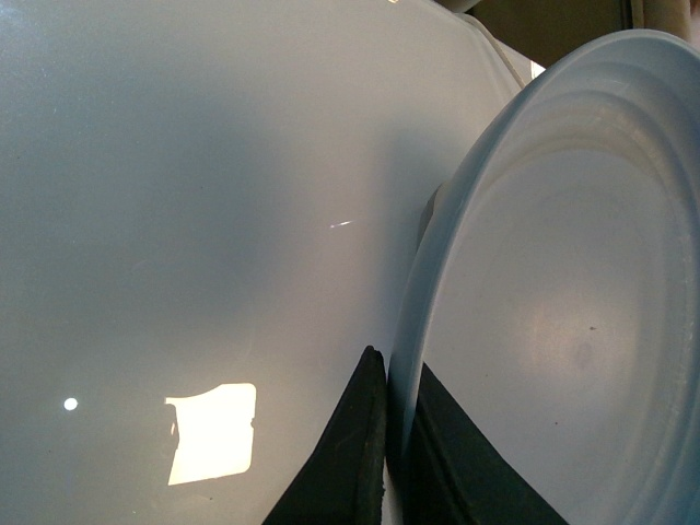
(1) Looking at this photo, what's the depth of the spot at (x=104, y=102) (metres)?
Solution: 0.300
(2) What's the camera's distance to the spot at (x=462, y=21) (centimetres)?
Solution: 50.9
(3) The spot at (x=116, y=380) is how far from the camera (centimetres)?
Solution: 28.4
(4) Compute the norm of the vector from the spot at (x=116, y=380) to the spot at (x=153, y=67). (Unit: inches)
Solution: 8.9
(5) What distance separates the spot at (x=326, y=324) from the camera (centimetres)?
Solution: 37.9
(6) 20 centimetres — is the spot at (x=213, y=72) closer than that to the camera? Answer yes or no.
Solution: No.
